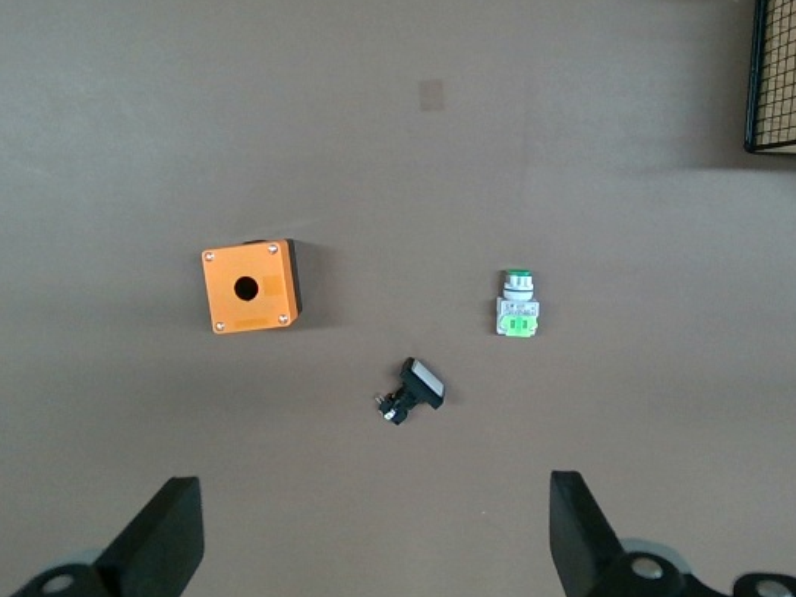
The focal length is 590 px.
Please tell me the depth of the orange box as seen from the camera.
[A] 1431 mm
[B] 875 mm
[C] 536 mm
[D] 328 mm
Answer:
C
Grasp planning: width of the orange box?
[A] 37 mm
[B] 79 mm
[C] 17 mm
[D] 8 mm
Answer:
B
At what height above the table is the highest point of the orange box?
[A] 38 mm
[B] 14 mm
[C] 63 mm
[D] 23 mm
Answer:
C
